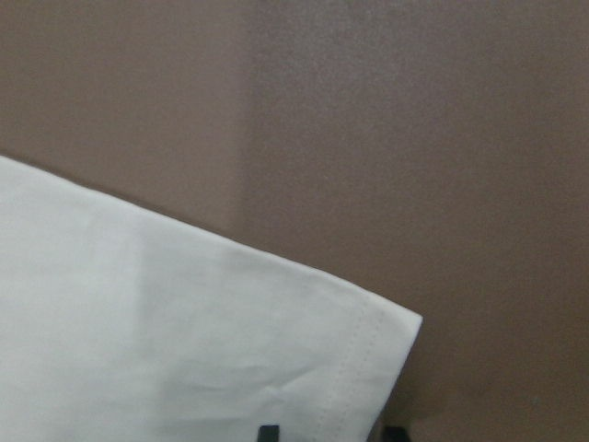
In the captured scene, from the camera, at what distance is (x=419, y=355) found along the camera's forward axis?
0.150 metres

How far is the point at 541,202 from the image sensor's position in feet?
0.477

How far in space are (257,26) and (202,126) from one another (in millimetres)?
39

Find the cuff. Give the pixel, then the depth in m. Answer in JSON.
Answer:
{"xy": [368, 368], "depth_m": 0.146}

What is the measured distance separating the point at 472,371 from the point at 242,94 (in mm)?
125

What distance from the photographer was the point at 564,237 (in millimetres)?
146

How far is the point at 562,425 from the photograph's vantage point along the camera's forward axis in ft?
0.490

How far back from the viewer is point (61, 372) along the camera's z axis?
5.94 inches

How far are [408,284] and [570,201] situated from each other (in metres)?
0.062

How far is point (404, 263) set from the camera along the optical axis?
14.8 cm

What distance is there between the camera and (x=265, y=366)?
149 millimetres

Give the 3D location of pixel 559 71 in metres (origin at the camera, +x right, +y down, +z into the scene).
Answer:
(0.089, -0.050, 0.143)

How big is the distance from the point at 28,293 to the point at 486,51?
7.03 inches

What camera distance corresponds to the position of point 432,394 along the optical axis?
0.150 m

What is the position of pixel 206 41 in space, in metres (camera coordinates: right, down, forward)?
(-0.030, -0.061, 0.145)
